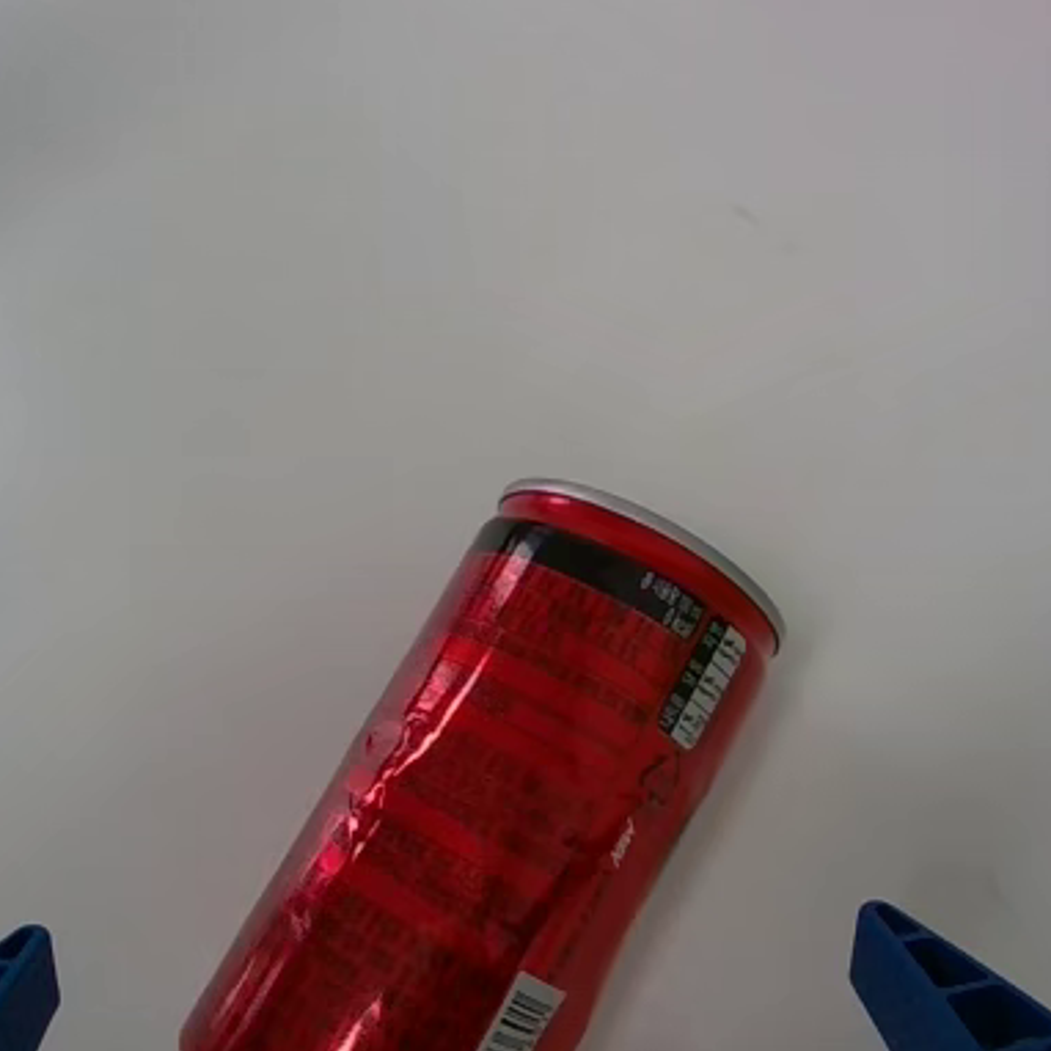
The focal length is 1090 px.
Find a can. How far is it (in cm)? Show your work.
Position in the image: (485, 840)
Edges: (332, 781), (622, 939)
Span in the image = √((622 - 332)² + (939 - 781)²) = 330 px
Real span ≈ 4.8 cm
Distance = focal length × real span / span in the image = 1090 × 4.8 / 330 = 15.9 cm
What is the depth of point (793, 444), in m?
0.210
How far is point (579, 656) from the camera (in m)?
0.152
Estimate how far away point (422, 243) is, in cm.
23.9
